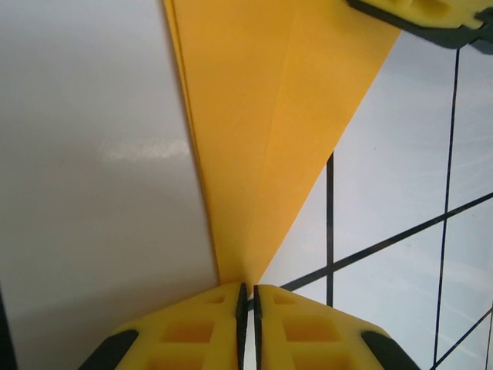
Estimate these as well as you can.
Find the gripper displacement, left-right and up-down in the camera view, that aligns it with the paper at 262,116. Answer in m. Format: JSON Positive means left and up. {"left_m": -0.004, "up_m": 0.051}
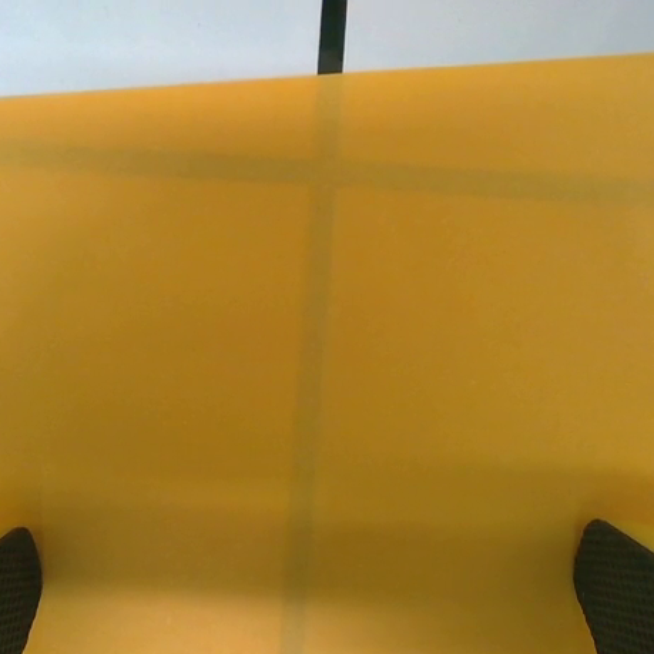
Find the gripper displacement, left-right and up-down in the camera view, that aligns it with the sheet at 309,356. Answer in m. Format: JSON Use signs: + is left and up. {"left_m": 0.000, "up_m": 0.030}
